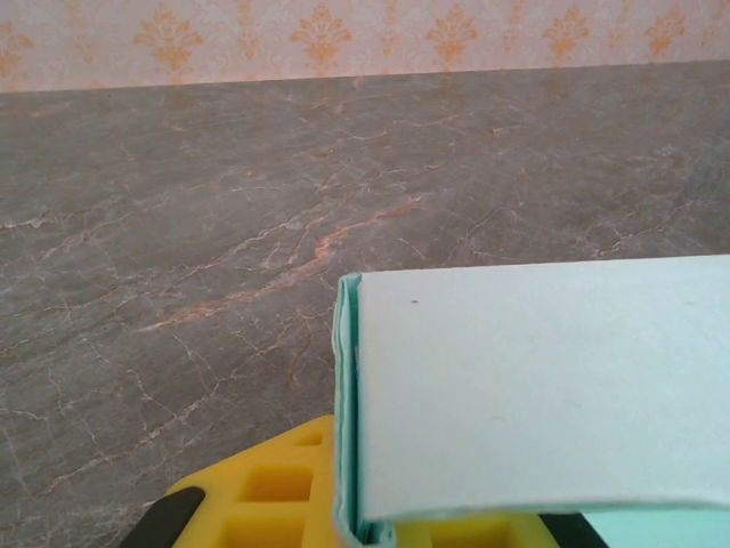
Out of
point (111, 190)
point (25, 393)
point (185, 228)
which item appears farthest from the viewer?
point (111, 190)

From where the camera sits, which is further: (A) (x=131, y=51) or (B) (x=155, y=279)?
(A) (x=131, y=51)

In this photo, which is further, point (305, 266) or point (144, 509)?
point (305, 266)

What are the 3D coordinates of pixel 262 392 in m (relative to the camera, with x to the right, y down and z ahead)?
(-0.038, 0.047, 0.178)

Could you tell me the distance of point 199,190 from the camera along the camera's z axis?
287 mm

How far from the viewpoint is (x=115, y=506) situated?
144 millimetres

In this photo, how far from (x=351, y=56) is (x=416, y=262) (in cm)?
31.3

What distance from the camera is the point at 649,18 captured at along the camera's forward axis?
0.531m

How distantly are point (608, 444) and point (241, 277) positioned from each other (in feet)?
0.653

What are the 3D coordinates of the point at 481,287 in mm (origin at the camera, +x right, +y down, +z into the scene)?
(19, 2, 69)

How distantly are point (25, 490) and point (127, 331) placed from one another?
0.069m

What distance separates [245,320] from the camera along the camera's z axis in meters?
0.206

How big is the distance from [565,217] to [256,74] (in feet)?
1.086

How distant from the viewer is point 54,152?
0.315m

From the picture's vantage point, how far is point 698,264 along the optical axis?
71mm

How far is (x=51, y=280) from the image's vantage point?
219 millimetres

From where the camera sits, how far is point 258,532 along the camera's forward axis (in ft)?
0.191
